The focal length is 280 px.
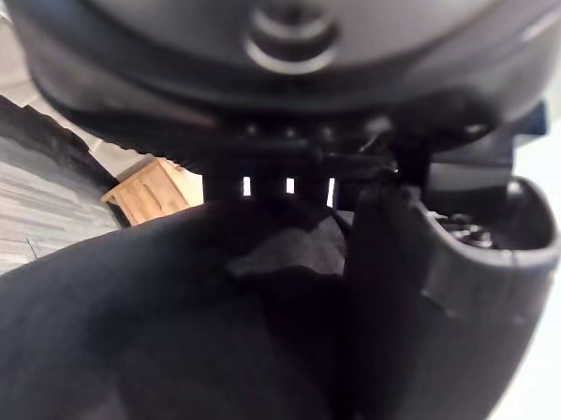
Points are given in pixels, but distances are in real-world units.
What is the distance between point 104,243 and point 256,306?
48 millimetres

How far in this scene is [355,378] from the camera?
0.063m

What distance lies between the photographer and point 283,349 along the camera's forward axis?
61 millimetres

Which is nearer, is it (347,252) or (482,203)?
(482,203)

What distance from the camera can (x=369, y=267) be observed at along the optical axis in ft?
0.202

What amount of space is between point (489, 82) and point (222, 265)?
0.220ft

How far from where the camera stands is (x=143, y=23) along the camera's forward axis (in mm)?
43

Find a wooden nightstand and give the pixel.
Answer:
(156,187)

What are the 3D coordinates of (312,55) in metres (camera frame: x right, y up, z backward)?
(0.005, 0.024, -0.046)

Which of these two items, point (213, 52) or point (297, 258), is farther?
point (297, 258)

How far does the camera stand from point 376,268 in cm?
5.9

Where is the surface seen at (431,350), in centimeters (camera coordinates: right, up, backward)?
(2.7, -2.6, -4.8)

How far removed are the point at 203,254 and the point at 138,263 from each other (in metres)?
0.016

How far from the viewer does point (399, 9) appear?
1.57 inches

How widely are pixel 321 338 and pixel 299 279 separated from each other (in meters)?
0.016

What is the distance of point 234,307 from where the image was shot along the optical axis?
2.57 inches

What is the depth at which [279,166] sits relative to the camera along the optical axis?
0.083 m
